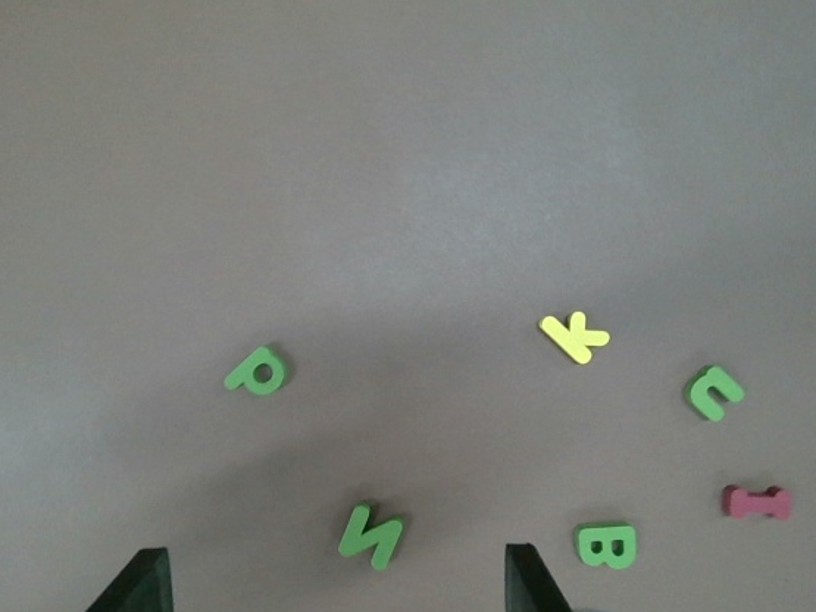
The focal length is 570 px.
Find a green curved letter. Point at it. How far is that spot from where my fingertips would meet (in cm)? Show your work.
Where the fingertips would meet: pixel (338, 555), depth ≈ 16.4 cm
Green curved letter: pixel (699, 393), depth ≈ 30.6 cm
Ahead = object depth - fingertip depth = 30.6 - 16.4 = 14.2 cm
Right of the fingertips ≈ 18.5 cm
Down from the fingertips ≈ -3.5 cm
Distance = √(ahead² + right² + down²) = √(14.2² + 18.5² + (-3.5)²) = 23.6 cm
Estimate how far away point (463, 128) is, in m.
0.306
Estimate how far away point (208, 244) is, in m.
0.319
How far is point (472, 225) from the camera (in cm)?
31.1
